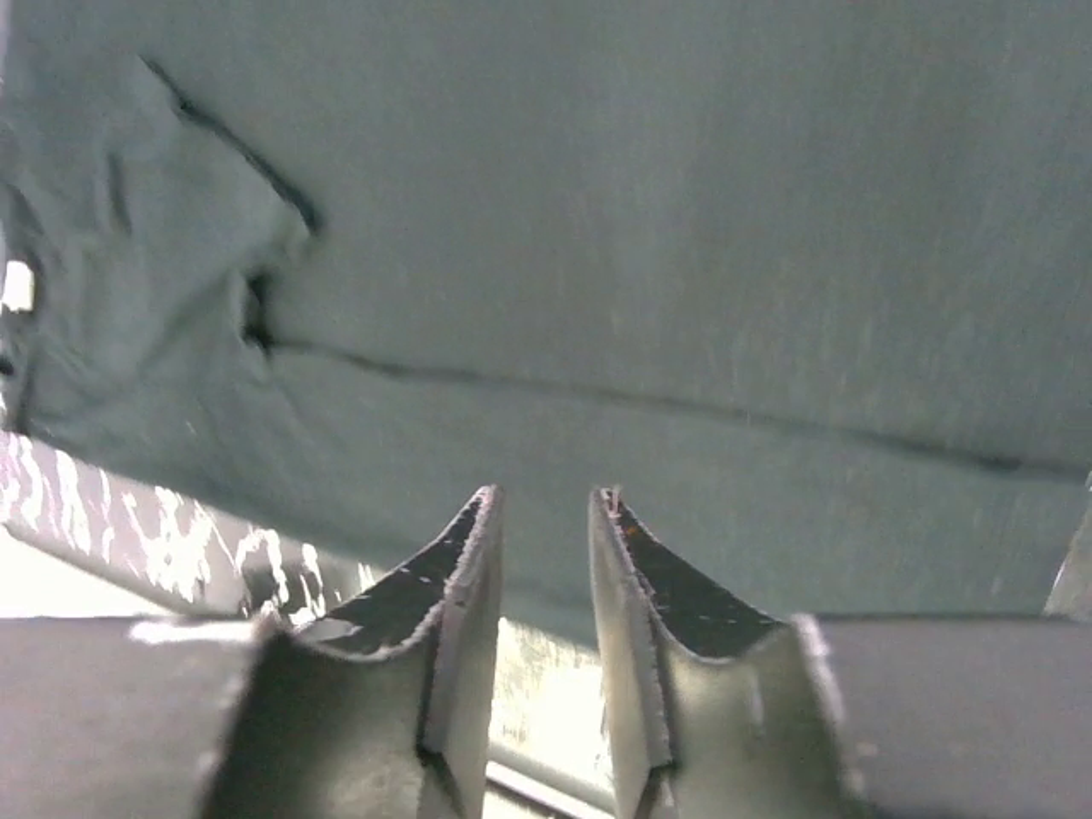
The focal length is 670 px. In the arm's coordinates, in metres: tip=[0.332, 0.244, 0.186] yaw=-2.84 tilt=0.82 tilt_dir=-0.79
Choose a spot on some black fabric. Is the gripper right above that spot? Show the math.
Black fabric: at (734, 260)
Where the gripper would land: (716, 402)
Error right in the picture ~ 0.007 m
Error up in the picture ~ 0.062 m
Picture right, in the arm's axes = (cos(yaw), sin(yaw)) = (cos(-2.84), sin(-2.84)) = (-0.955, -0.297)
Picture up, in the arm's axes = (-sin(yaw), cos(yaw)) = (0.297, -0.955)
Move = error right * picture right + error up * picture up = 0.007 * (-0.955, -0.297) + 0.062 * (0.297, -0.955) = (0.012, -0.061) m
Target = tip + move = (0.332, 0.244) + (0.012, -0.061) = (0.344, 0.183) m
Length of the move = sqrt(0.012**2 + (-0.061)**2) = 0.062 m
Lined up (within 0.02 m)? 0.062 >= 0.02, so no
